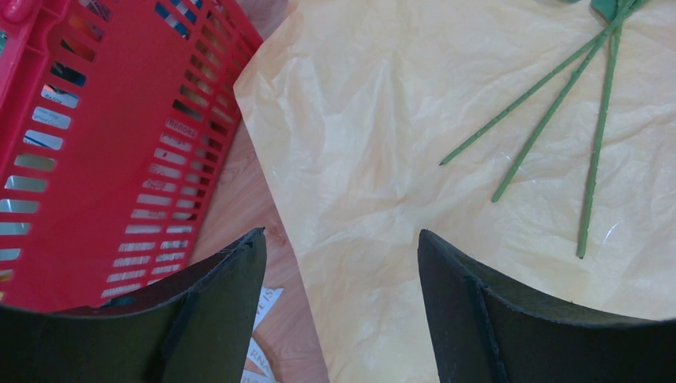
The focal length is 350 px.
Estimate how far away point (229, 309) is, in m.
0.101
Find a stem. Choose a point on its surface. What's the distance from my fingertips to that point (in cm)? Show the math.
Where the fingertips would meet: at (341, 235), depth ~ 14.9 cm
Stem: at (583, 234), depth ~ 28.1 cm
Forward = object depth - fingertip depth = 28.1 - 14.9 = 13.2 cm
Right of the fingertips ~ 19.8 cm
Down from the fingertips ~ 1.6 cm
Distance = sqrt(forward**2 + right**2 + down**2) = sqrt(13.2**2 + 19.8**2 + 1.6**2) = 23.9 cm
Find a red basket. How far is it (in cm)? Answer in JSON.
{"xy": [120, 68], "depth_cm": 25.5}
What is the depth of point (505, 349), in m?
0.069
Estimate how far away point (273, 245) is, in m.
0.378
